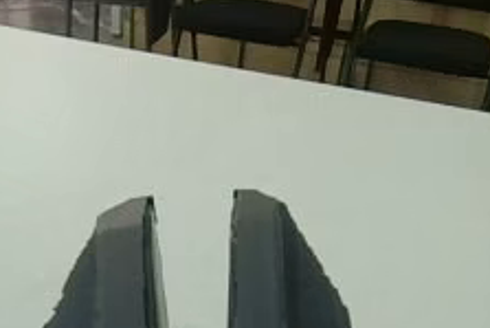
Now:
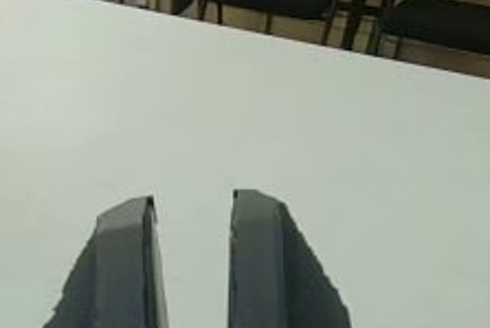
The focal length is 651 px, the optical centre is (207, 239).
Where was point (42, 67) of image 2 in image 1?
[34, 111]
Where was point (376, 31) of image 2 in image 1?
[348, 55]
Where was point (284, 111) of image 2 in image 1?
[274, 148]
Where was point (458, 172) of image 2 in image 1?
[447, 205]
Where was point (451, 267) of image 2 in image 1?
[450, 301]
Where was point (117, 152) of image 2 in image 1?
[116, 197]
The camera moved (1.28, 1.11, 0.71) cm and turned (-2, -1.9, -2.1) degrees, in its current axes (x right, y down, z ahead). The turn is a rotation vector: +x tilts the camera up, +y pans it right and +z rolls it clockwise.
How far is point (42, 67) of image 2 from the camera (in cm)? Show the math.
Match in image 1: (34, 111)
Lens distortion: small
Without the rotation = (34, 111) rotated by (2, 1.9, 2.1) degrees = (61, 82)
Parallax in x = 61 - 42 = 19 px
Pixels from centre = 61 - 207 = -146 px
Depth = (focal length * move right - pixels from centre * move ahead) / parallax = (651 * 1.28 - (-146) * 0.71) / 19 = (833.28 - (-103.66)) / 19 = 936.94 / 19 = 49.3 cm
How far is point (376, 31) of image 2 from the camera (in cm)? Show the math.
Match in image 1: (348, 55)
Lens distortion: small
Without the rotation = (348, 55) rotated by (2, 1.9, 2.1) degrees = (380, 34)
Parallax in x = 380 - 376 = 4 px, too small to triangulate
Estimated depth ~ 250.8 cm
